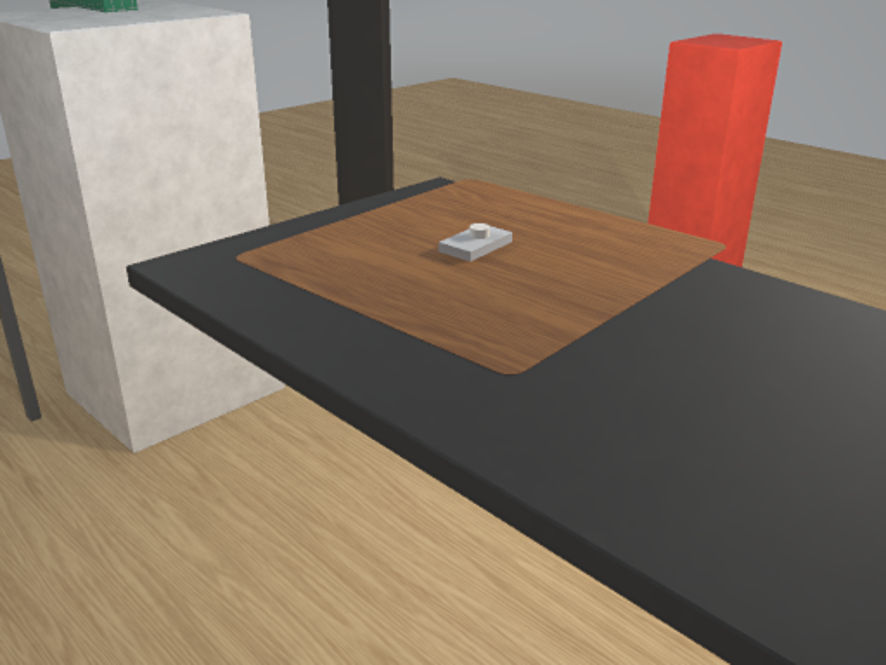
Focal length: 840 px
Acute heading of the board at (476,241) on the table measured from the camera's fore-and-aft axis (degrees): 39
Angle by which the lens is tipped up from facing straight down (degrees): 63
